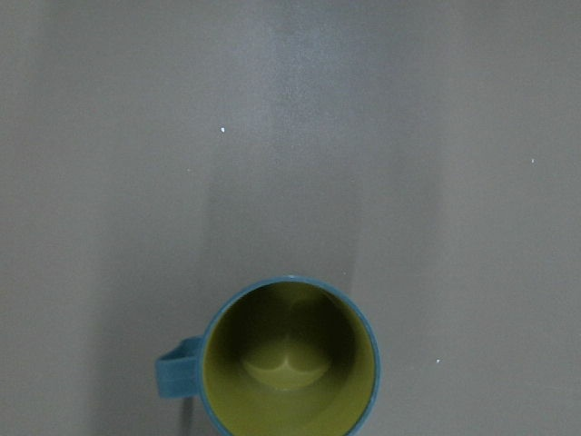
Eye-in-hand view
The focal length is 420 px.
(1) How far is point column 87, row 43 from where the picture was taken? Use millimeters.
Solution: 309
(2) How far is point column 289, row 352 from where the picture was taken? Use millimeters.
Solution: 286
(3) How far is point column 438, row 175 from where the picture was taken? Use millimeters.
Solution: 307
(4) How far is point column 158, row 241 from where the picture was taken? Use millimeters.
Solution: 294
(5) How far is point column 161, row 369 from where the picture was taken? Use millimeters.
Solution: 210
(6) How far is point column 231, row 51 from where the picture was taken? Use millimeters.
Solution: 312
